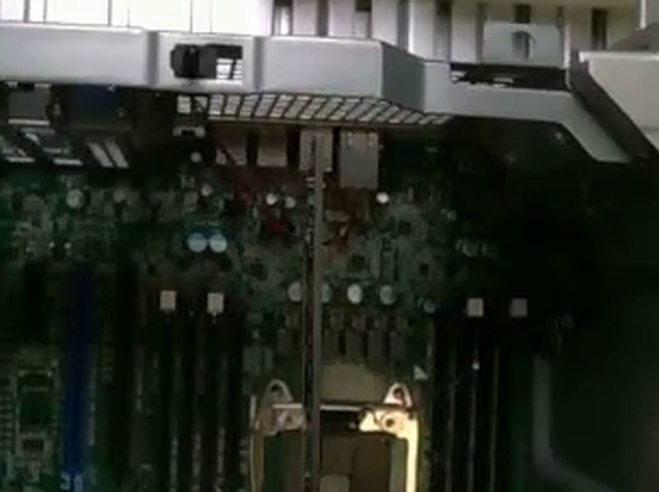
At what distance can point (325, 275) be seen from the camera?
0.392 meters

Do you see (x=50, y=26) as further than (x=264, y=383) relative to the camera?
No

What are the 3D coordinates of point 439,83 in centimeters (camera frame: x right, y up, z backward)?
(3.3, 5.0, -26.3)

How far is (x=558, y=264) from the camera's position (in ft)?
1.265

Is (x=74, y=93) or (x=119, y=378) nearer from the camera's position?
(x=74, y=93)

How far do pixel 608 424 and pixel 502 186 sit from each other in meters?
0.121

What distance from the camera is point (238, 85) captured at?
23.8 cm

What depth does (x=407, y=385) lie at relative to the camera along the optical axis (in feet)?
1.305

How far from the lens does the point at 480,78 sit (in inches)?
10.61

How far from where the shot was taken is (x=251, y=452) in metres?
0.383

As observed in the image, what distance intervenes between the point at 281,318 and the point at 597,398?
0.137 m

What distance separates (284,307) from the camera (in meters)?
0.390

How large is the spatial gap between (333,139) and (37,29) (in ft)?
0.543

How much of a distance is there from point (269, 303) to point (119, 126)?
0.140 m

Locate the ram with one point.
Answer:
(310, 350)

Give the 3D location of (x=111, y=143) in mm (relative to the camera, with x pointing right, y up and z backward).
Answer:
(-78, 37, -300)

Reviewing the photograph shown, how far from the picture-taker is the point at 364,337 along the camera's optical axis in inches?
15.45

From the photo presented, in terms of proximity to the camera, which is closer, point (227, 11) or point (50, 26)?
point (50, 26)
